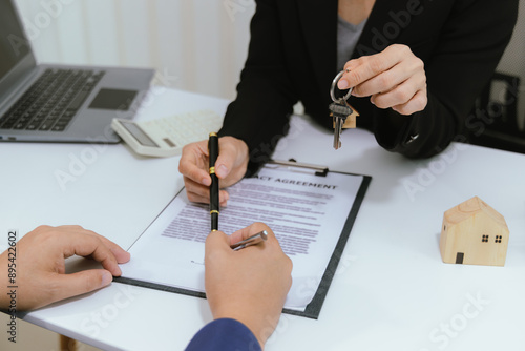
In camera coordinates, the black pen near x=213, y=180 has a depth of 112.3 cm.
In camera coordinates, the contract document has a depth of 114.3 cm.
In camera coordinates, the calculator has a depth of 132.6 cm.
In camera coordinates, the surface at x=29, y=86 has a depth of 145.1 cm.
